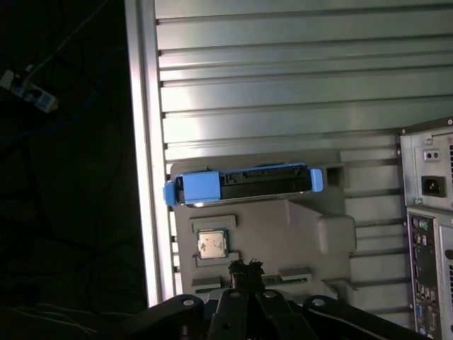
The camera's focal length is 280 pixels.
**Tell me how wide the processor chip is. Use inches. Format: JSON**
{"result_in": 1.3}

